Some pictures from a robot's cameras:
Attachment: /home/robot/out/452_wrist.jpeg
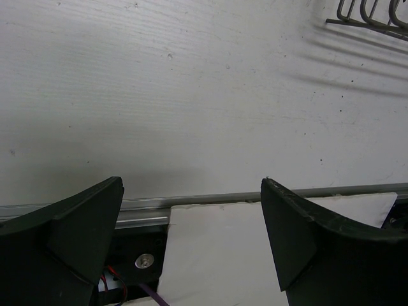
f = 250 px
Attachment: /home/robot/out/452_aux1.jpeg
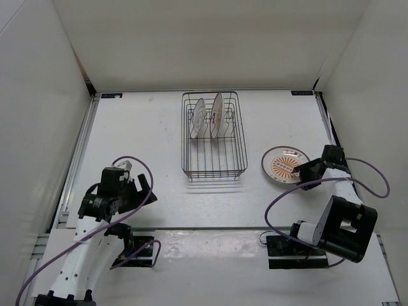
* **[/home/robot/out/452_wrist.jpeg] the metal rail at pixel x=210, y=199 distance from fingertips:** 132 mm
